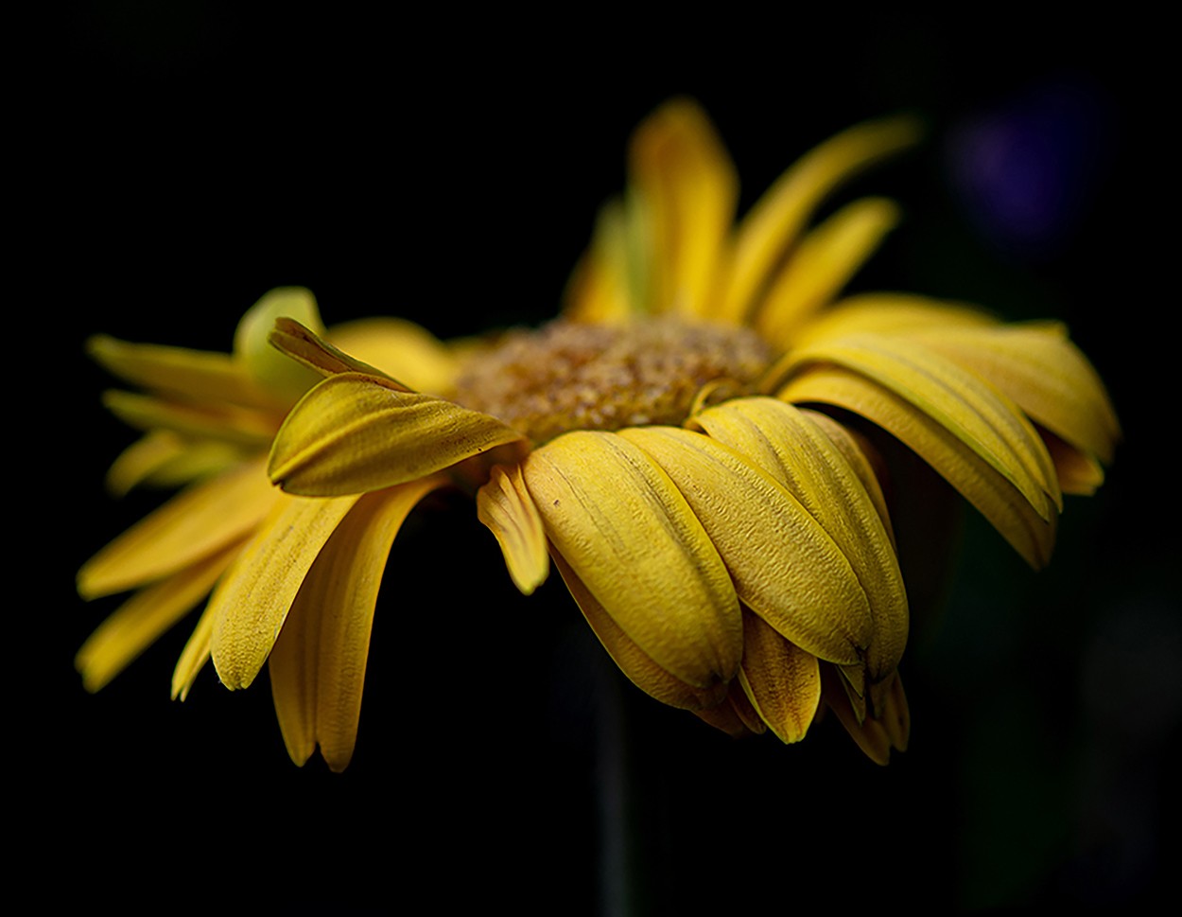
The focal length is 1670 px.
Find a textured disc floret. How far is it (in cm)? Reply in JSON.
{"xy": [609, 373], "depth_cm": 12.0}
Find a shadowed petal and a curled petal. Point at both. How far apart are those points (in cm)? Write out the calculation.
Shadowed petal: at (638, 553), depth ≈ 9.5 cm
Curled petal: at (766, 543), depth ≈ 9.7 cm
Offset across the image ≈ 0.7 cm
Depth offset = 9.7 - 9.5 = 0.2 cm
Distance = √(offset across the image² + depth offset²) = √(0.7² + 0.2²) = 0.7 cm
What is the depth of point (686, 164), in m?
0.160
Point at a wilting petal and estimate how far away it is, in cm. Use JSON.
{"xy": [337, 628], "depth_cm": 10.0}
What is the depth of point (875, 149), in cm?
14.7
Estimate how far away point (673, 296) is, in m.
0.157
